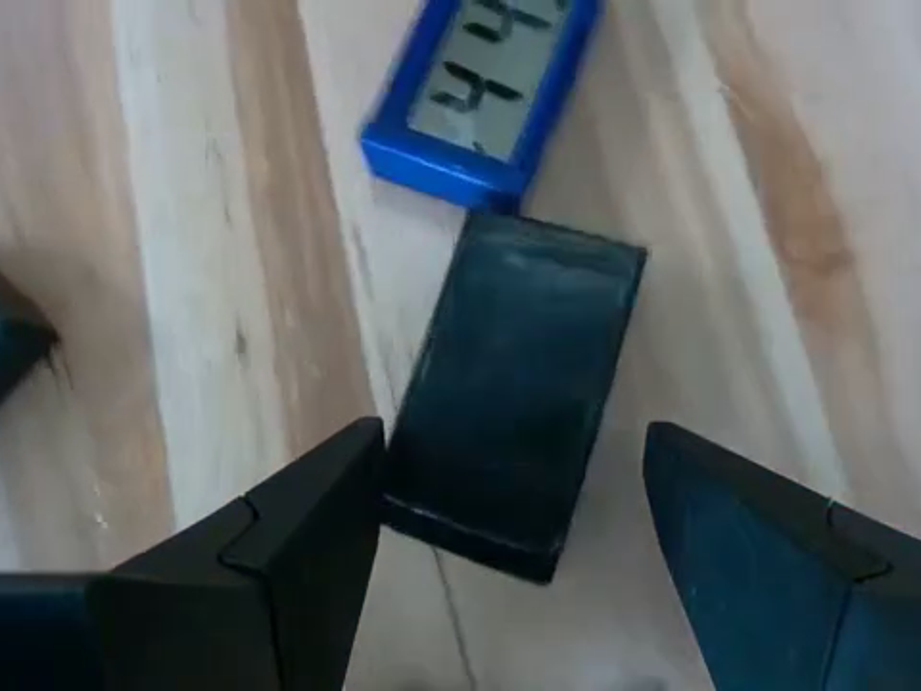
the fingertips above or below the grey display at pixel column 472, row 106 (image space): below
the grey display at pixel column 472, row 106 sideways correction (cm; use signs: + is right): -0.7
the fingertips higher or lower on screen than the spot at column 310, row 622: higher
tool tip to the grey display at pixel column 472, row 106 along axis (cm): 3.7
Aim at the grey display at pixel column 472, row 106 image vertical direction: up
